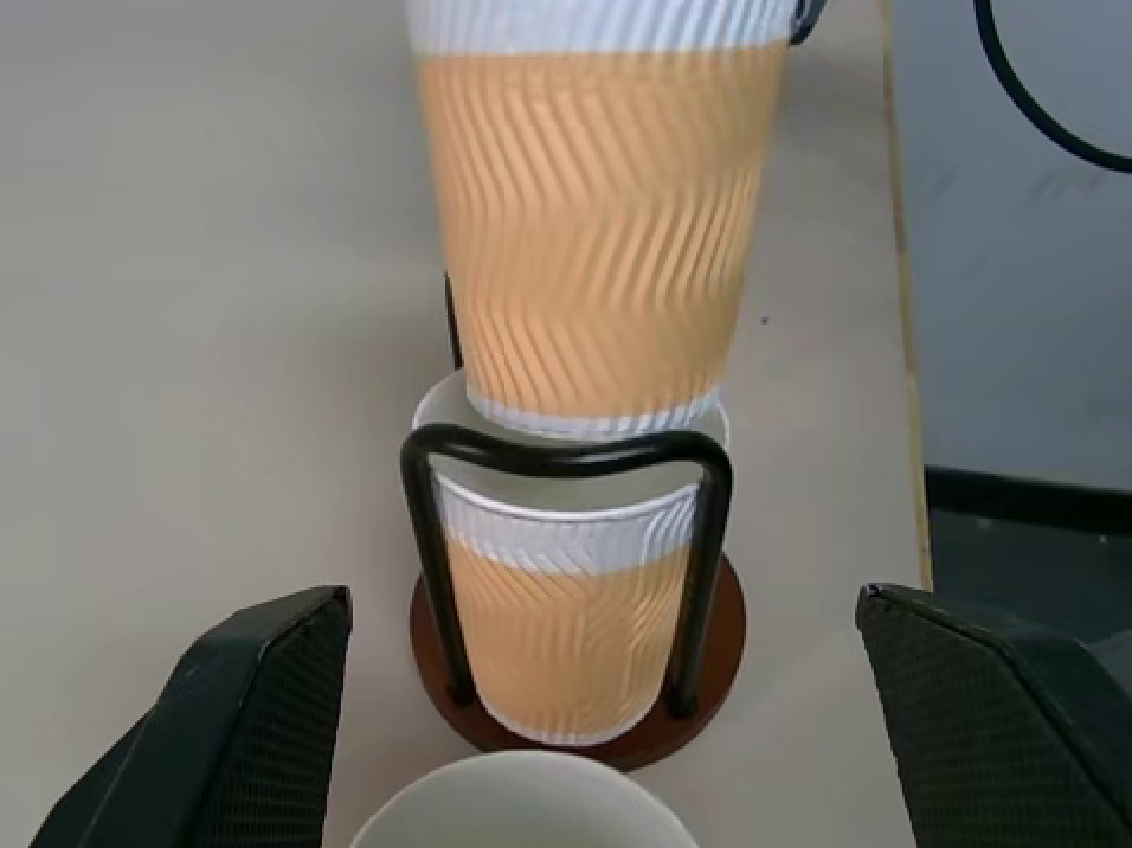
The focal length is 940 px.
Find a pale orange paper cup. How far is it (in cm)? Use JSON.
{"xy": [595, 105], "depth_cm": 13.7}
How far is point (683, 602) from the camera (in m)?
0.224
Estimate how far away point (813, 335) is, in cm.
37.1
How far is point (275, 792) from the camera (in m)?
0.076
